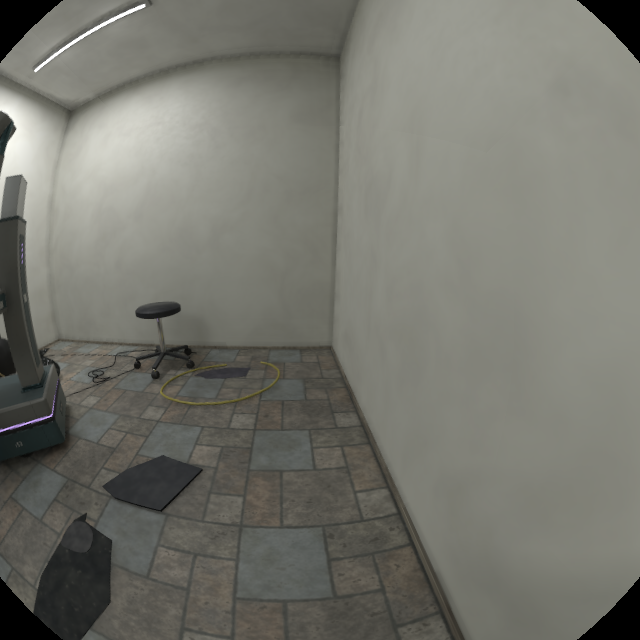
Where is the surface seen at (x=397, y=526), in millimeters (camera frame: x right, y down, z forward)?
(224, 597, 515)

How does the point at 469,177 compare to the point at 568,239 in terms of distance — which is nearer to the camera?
the point at 568,239

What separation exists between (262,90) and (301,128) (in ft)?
1.709

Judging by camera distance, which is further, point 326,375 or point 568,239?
point 326,375

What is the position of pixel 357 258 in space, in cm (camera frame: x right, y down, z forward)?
(18.5, -30.4, 118.8)

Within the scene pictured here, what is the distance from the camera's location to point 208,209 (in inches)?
61.31

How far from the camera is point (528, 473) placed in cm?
21.5

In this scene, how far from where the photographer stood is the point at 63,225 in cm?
133.2

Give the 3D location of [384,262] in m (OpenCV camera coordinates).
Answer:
(0.227, -0.202, 0.835)

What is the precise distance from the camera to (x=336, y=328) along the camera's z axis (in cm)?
176.1

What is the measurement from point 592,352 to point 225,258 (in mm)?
1873

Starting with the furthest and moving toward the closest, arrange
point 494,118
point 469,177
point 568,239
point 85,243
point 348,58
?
1. point 85,243
2. point 348,58
3. point 469,177
4. point 494,118
5. point 568,239

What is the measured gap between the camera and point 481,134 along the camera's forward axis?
0.289 metres

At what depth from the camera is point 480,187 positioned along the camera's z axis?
33.2cm

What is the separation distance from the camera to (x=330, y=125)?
148.3 centimetres

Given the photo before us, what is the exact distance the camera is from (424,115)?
17.66 inches

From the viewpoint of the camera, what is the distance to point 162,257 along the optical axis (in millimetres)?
1597

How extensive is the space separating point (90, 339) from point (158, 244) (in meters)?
1.242

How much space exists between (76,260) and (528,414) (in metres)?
2.914

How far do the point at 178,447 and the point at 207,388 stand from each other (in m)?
0.487

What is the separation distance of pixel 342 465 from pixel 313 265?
4.409ft

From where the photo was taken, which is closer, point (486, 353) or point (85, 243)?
point (486, 353)

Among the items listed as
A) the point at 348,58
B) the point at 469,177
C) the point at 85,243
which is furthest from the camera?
the point at 85,243
